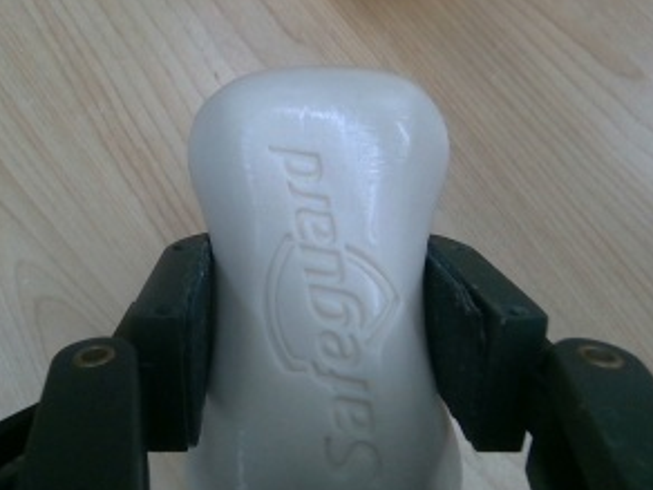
The scene depth at point (90, 267) is 16 centimeters.
The scene depth at point (450, 385) is 8 centimeters.
The scene depth at point (63, 19) is 18 centimeters.
The scene depth at point (182, 383) is 7 centimeters.
The scene depth at point (265, 151) is 7 centimeters.
The scene depth at point (180, 435) is 7 centimeters.
The segment joining point (182, 383) and point (63, 19) has a length of 18 centimeters.
The distance of point (90, 267) from point (265, 151) is about 12 centimeters.
